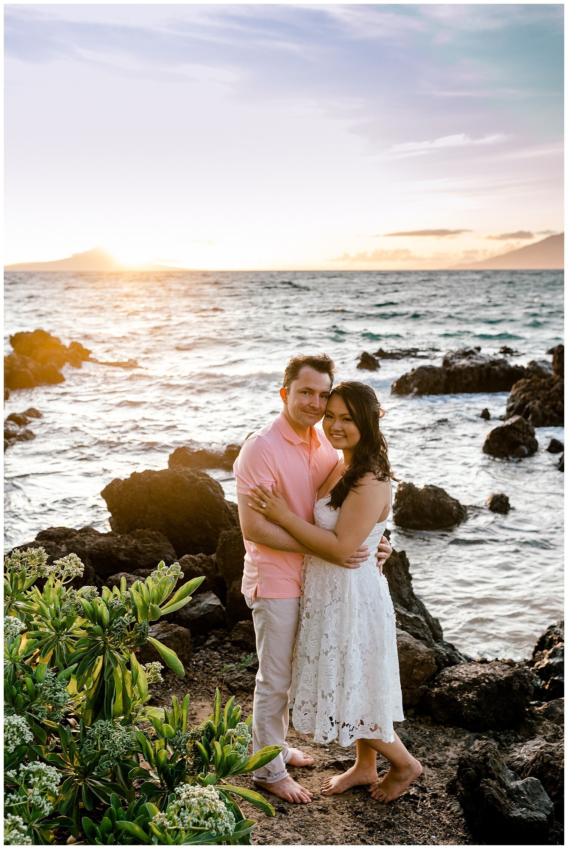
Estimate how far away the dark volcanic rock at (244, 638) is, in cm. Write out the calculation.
Edges: (247, 620), (247, 652)
True size ≈ 25.5 cm
Apparent size = 652 - 620 = 32 px
Focal length ≈ 670 px
Distance = focal length * true size / apparent size = 670 * 25.5 / 32 = 533.9 cm
